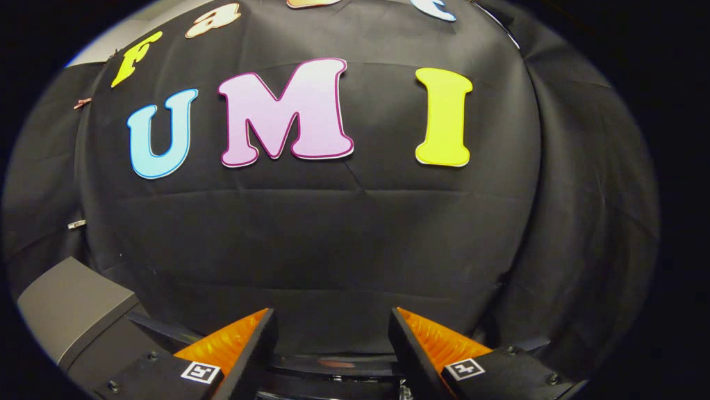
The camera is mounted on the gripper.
How much further from the camera does point (294, 307) appear to be than point (403, 68)? Use a full sentence.
Relative to the camera, point (294, 307) is deeper than point (403, 68) by 0.135 m.
What's the depth to point (364, 126)? Use a full sentence.
Along the camera's viewing axis, point (364, 126) is 0.558 m out.
What depth would a depth sensor at the camera report for point (183, 228)? Use a full sentence.
Measured from the camera, point (183, 228) is 0.575 m away.
Depth estimate for point (183, 158), please. Use a full sentence.
The depth of point (183, 158) is 0.532 m.
Depth reading at point (176, 163)? Use a full sentence.
The distance from the camera to point (176, 163) is 0.532 m.
